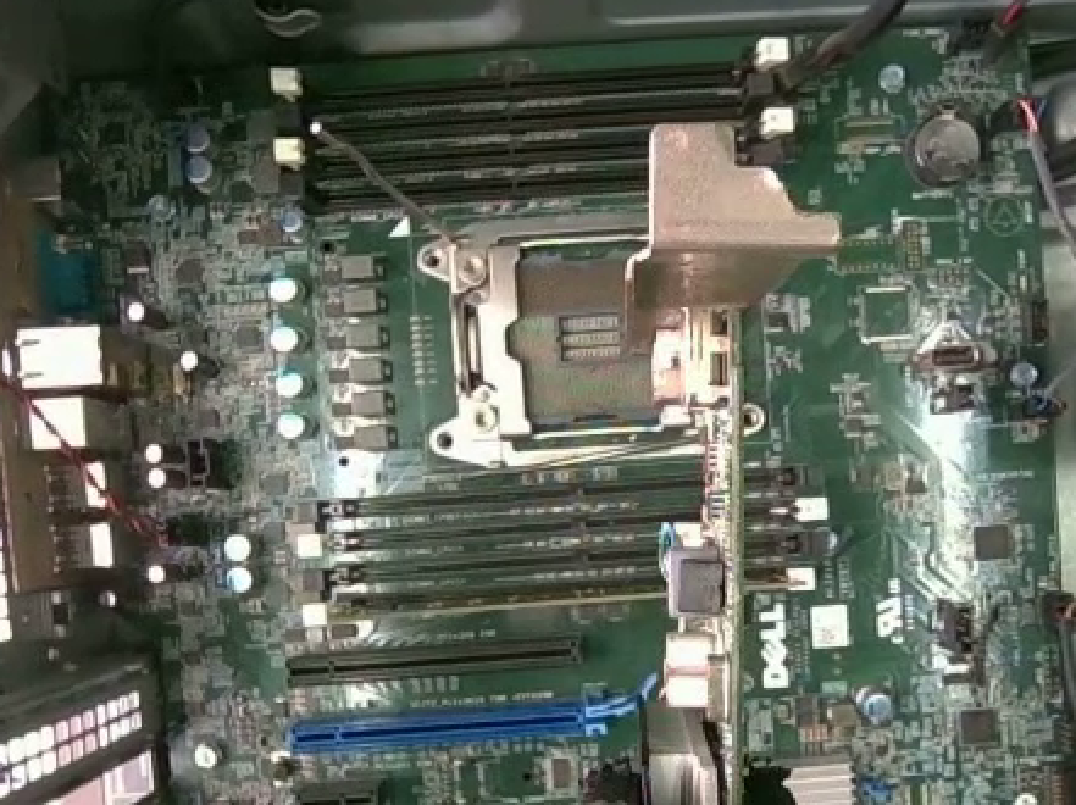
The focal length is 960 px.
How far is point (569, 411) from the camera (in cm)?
29.5
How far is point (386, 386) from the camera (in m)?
0.296
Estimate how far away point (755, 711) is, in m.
0.303
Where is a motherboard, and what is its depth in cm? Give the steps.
Pixel: (423, 506)
Endpoints: (147, 520), (1049, 451)
Size in pixels = sqrt((1049 - 147)^2 + (520 - 451)^2) = 905 px
True size ≈ 28.0 cm
Distance from the camera = focal length * true size / size in pixels = 960 * 28.0 / 905 = 29.7 cm
